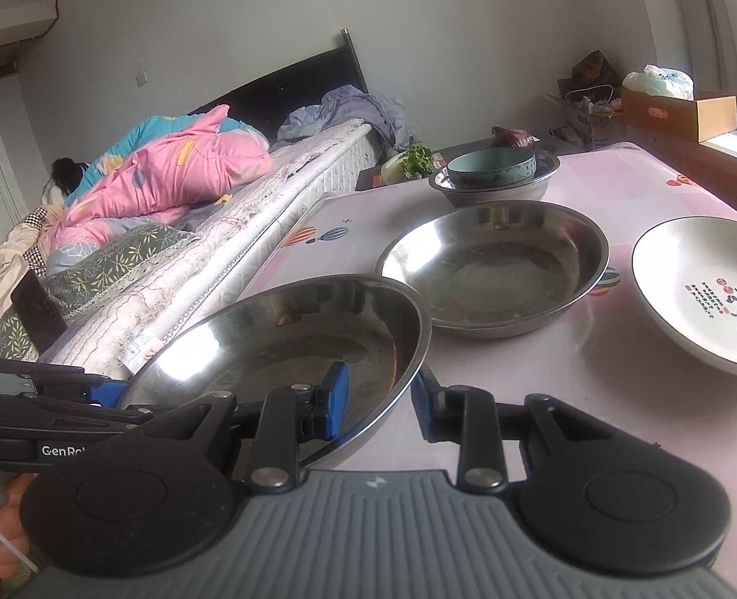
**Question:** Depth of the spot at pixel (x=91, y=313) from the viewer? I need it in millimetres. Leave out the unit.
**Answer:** 438

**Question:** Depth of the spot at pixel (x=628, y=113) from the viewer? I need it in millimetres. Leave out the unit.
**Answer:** 798

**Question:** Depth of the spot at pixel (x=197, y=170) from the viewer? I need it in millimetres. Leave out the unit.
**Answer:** 792

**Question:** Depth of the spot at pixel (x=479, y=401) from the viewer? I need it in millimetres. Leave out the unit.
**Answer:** 88

